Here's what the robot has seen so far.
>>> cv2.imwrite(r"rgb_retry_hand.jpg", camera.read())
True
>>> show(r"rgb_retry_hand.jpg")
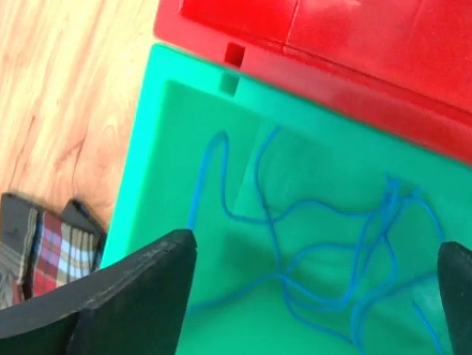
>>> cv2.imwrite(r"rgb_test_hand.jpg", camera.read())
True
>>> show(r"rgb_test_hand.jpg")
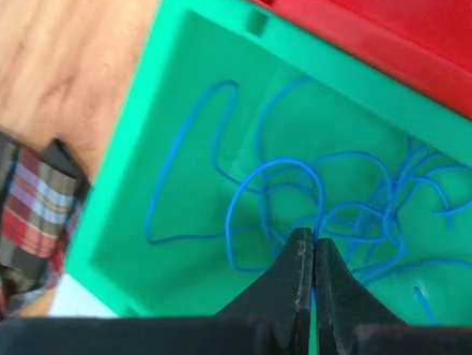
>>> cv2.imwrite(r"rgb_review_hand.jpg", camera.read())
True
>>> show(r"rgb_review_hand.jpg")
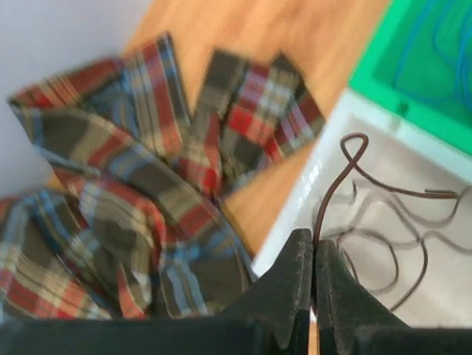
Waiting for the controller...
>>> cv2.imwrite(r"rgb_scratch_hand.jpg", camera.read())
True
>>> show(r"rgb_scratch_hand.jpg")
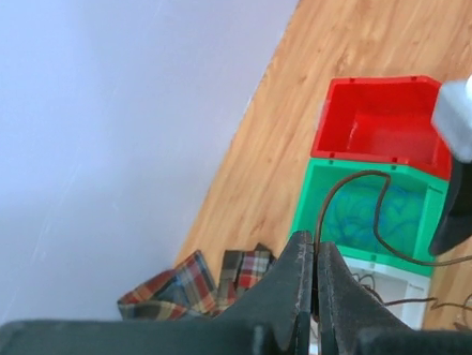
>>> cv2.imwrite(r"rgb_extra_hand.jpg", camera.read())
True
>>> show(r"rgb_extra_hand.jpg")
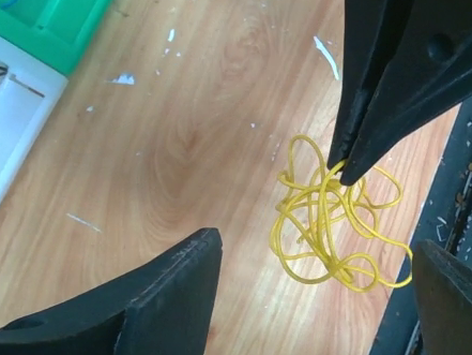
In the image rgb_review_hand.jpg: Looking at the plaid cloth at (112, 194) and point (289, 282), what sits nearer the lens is point (289, 282).
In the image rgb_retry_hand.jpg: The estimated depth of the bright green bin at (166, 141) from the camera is 179 mm.
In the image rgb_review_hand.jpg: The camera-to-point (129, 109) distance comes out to 436 mm.
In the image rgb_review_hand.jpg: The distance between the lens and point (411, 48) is 251 mm.
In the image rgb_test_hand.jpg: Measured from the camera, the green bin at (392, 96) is 119 mm away.
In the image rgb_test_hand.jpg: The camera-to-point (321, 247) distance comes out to 128 mm.
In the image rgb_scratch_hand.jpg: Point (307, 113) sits 749 mm from the camera.
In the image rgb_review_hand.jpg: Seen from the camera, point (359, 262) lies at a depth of 315 mm.
